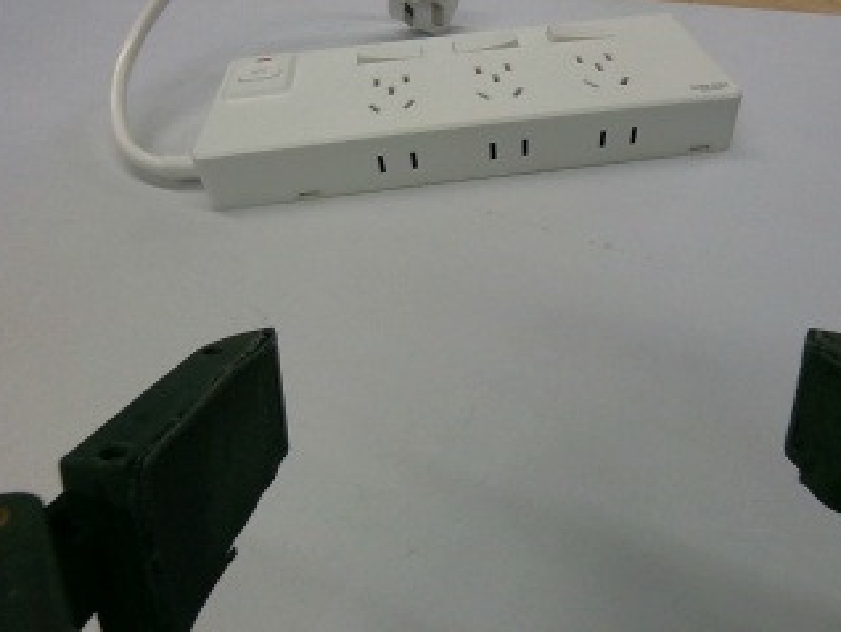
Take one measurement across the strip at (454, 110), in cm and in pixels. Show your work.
Actual span ≈ 27.3 cm
Endpoints: (111, 100), (735, 120)
Apparent span = √((735 − 111)² + (120 − 100)²) = 624 px
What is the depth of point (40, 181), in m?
0.254
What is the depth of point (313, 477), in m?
0.147
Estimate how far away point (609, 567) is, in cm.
12.8
